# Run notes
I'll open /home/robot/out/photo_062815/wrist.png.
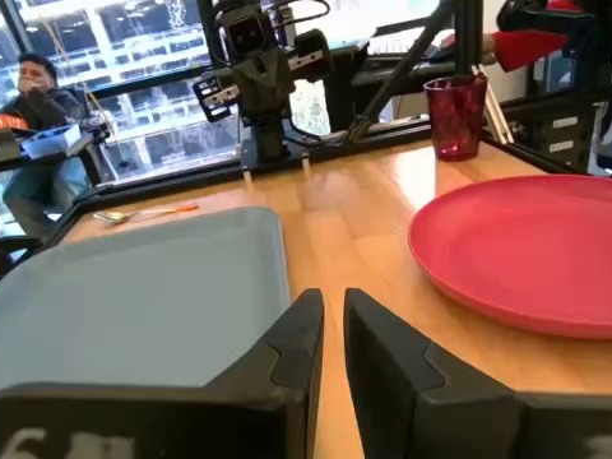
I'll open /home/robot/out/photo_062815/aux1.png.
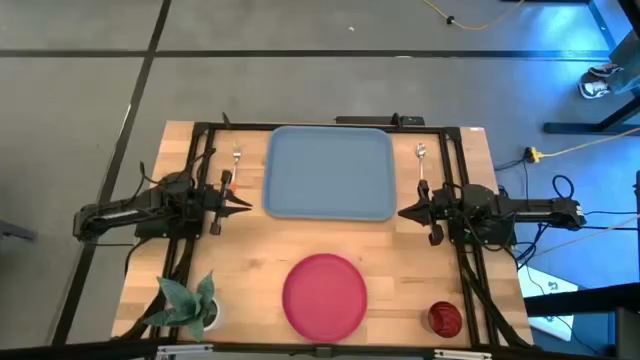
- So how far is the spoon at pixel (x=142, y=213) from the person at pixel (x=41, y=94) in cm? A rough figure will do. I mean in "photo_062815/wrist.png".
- 183 centimetres
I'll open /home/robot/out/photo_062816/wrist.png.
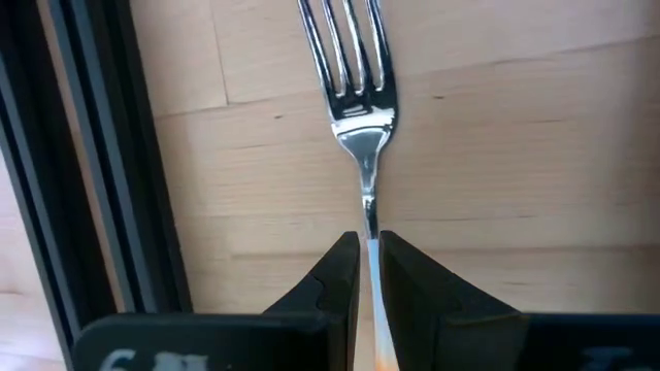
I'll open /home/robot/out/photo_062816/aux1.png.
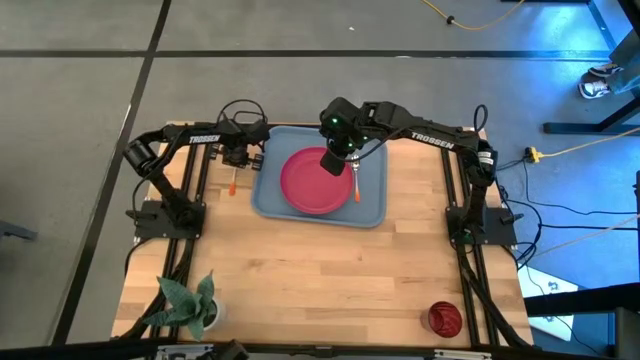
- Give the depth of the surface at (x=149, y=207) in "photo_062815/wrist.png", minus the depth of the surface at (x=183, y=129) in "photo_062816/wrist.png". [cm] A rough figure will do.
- 60 centimetres
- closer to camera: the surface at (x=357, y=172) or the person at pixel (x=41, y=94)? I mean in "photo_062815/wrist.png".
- the surface at (x=357, y=172)
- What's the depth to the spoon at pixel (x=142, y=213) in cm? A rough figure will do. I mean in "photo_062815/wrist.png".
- 71 centimetres
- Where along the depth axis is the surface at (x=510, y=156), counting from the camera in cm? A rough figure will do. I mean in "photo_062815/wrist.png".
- 64 centimetres
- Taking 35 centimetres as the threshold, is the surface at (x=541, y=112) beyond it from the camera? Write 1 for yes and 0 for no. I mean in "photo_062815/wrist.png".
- 1
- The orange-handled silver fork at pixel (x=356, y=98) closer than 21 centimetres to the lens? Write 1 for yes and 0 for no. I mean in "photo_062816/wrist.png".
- 1
